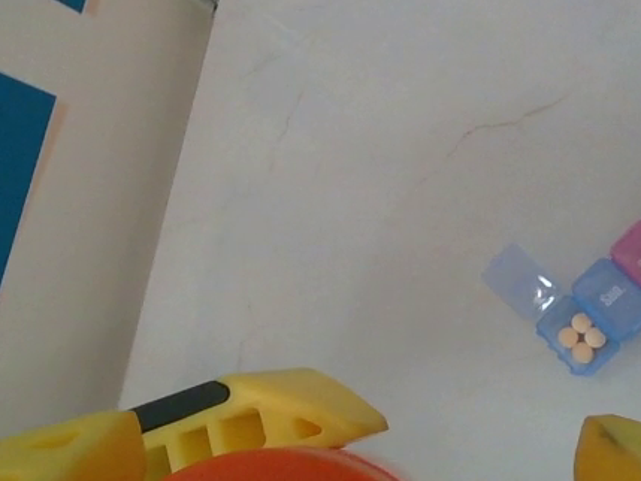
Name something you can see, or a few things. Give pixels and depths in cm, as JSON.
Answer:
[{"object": "blue end box", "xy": [610, 300], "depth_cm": 29.8}]

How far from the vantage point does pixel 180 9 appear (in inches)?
31.80

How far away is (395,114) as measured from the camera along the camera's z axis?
1.573 ft

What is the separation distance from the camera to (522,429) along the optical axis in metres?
0.338

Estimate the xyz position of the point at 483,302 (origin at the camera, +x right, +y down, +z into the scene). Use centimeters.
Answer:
(10.6, 4.0, 37.7)

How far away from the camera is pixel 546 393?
33.4 cm

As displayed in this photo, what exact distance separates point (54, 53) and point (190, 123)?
0.171 metres

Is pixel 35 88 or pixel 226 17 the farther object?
pixel 226 17

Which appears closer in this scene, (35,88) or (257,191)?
(257,191)

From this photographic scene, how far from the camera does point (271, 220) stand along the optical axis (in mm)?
556

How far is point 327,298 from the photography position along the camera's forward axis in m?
0.478

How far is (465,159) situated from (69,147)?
492 millimetres

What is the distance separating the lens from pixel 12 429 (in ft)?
2.148

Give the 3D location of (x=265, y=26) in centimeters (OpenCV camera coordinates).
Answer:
(-6.1, -24.1, 65.9)

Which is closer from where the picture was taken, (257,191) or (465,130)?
(465,130)

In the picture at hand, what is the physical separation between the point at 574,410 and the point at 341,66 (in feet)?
1.191

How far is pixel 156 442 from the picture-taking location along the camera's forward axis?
0.144 m

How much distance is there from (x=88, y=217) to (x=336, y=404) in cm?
64.3
